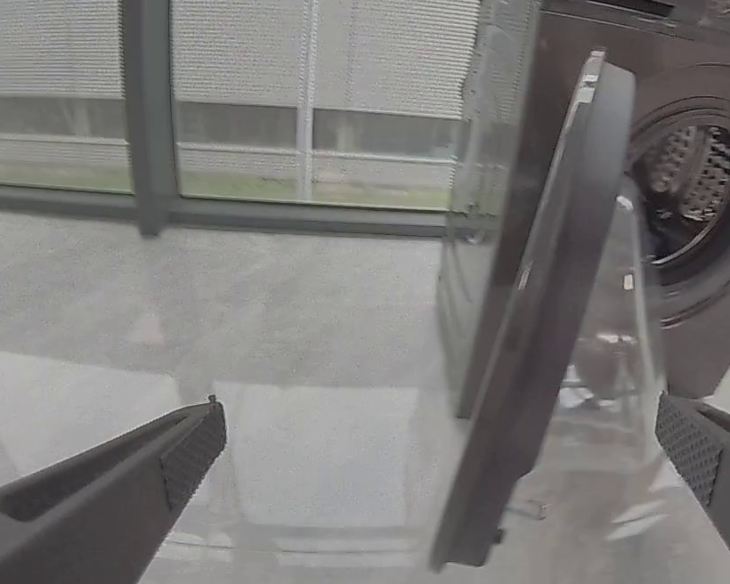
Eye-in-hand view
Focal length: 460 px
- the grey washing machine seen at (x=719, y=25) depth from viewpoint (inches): 15.9
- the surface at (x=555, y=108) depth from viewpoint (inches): 19.4
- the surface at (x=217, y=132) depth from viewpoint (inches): 50.5
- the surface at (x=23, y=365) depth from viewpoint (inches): 34.5
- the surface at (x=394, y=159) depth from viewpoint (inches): 52.2
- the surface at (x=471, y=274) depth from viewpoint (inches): 29.5
